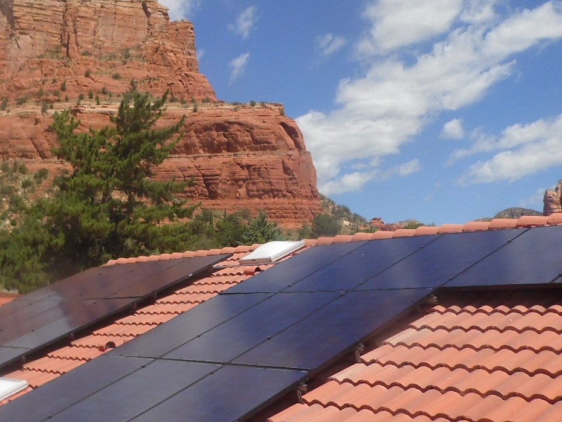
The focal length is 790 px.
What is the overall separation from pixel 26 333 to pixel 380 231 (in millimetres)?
4670

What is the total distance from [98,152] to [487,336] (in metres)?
31.2

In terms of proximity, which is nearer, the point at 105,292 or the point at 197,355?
the point at 197,355

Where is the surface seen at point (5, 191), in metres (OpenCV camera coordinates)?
(-26.65, -1.83, 74.81)

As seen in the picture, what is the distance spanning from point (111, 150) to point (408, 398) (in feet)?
106

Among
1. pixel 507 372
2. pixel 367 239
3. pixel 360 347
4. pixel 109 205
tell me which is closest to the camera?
pixel 507 372

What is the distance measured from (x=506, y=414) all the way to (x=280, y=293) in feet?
11.6

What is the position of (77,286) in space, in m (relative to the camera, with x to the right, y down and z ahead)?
(-3.17, 1.17, 12.04)

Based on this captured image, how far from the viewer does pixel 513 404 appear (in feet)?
15.6

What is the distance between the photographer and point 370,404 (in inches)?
210

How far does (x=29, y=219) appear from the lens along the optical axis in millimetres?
33252

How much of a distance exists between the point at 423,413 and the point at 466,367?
65 centimetres

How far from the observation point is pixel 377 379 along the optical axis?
568 cm

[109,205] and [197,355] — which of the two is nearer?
[197,355]

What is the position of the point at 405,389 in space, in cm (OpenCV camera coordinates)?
(84, 122, 539)

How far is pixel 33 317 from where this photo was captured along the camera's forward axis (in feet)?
34.7

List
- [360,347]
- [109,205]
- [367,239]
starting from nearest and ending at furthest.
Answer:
[360,347], [367,239], [109,205]

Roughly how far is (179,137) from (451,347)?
3921 centimetres

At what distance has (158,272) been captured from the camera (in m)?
11.1

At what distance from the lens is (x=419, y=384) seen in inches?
213

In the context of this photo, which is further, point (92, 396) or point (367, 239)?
point (367, 239)

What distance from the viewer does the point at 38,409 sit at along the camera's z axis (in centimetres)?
651

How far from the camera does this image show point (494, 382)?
5.12 meters
